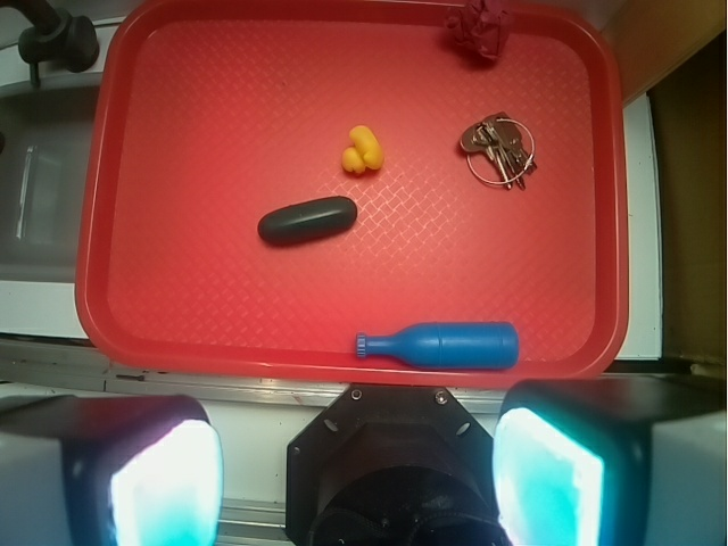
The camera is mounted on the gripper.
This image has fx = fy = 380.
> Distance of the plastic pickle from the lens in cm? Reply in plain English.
Around 29.5 centimeters.
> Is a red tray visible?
yes
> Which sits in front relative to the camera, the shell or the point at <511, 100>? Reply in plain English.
This image doesn't seem to have a shell in it.
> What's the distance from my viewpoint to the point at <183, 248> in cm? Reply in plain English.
Approximately 31.3 centimeters.
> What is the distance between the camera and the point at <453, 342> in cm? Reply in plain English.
I'd say 27.2 centimeters.
